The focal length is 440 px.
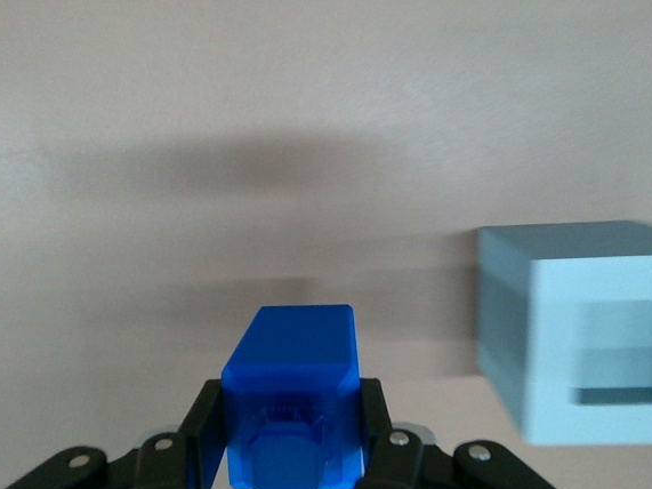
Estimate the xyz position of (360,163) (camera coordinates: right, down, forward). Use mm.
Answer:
(21, -49, 266)

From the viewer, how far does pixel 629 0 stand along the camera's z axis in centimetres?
24.3

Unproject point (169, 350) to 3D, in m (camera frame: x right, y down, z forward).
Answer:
(-0.105, 0.071, 0.295)

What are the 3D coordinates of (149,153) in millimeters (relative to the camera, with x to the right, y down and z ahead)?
(-109, -56, 269)

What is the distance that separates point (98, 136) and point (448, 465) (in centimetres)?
26.3

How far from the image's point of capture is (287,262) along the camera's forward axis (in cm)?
28.0

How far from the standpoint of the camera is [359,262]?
27.8 cm

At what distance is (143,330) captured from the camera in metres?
0.292

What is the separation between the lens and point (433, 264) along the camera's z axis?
0.276 metres

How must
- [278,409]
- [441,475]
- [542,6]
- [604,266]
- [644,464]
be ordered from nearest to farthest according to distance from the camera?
[441,475]
[278,409]
[604,266]
[542,6]
[644,464]

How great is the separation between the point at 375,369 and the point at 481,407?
0.249ft

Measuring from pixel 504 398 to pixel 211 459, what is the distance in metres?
0.167

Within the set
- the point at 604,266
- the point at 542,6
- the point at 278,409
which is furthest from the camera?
the point at 542,6

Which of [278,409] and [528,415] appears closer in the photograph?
[278,409]

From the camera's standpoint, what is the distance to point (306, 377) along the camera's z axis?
5.66 inches

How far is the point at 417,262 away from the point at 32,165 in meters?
0.249

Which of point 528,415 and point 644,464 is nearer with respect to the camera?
point 528,415

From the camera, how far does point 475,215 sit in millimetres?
270

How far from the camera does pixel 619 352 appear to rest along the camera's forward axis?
0.681 feet

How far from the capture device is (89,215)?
0.278 metres

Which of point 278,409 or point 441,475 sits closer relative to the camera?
point 441,475

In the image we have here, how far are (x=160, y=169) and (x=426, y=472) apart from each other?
0.233 meters

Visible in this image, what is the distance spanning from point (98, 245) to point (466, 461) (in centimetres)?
26.0
